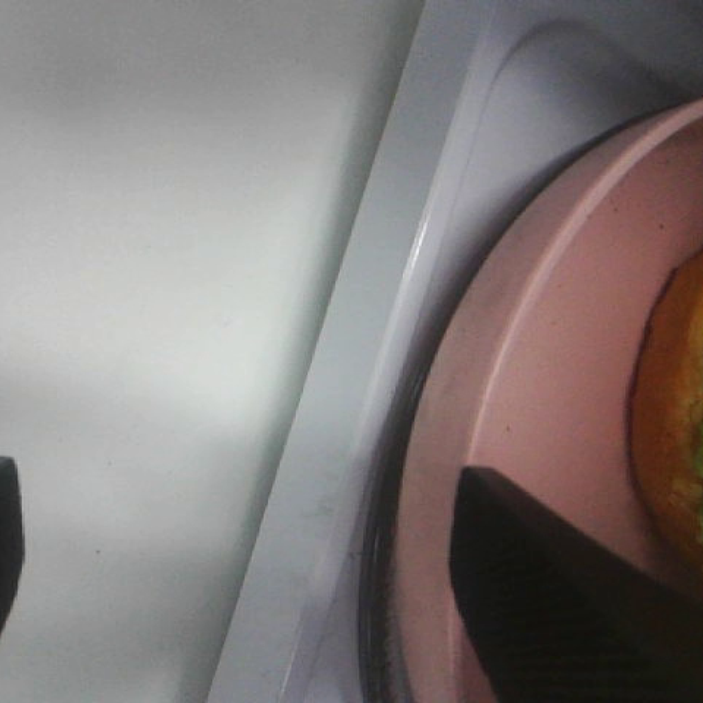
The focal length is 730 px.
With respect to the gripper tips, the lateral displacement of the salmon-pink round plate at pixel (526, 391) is 7.3 centimetres right.
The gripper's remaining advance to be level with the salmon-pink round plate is 6.8 centimetres.
